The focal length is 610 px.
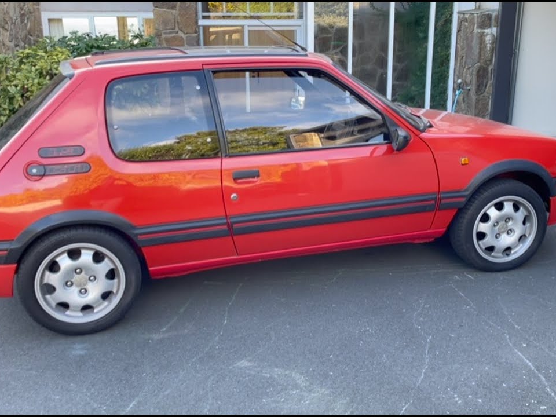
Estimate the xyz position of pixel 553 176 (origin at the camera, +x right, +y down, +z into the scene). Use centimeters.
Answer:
(210, -25, 460)

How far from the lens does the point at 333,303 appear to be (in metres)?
4.20

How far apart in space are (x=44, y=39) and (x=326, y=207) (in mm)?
7038

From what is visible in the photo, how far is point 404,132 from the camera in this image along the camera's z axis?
411cm

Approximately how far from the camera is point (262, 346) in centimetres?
369

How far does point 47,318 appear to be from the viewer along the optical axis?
378 centimetres

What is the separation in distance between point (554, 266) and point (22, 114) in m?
4.04

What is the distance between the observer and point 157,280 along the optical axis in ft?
15.4

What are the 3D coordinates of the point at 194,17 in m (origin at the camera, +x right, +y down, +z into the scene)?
(-1.42, -3.27, 10.43)

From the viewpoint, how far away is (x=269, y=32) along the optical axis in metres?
11.0

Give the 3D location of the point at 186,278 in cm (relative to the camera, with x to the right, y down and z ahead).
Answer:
(-71, 54, 471)

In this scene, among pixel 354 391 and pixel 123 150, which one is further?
pixel 123 150

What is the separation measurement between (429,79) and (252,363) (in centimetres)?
840

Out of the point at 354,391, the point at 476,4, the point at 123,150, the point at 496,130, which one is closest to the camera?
the point at 354,391

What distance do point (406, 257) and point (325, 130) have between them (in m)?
1.41

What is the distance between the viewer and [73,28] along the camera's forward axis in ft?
37.4

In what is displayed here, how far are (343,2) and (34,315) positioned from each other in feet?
27.5

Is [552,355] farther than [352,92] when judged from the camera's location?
No

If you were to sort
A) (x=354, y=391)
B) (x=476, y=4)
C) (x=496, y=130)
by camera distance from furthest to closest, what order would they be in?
1. (x=476, y=4)
2. (x=496, y=130)
3. (x=354, y=391)

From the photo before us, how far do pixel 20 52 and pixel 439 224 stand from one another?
7.13 metres

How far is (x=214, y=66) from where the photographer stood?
13.0 ft

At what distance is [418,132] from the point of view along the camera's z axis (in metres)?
4.26

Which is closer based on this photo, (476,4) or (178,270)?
(178,270)
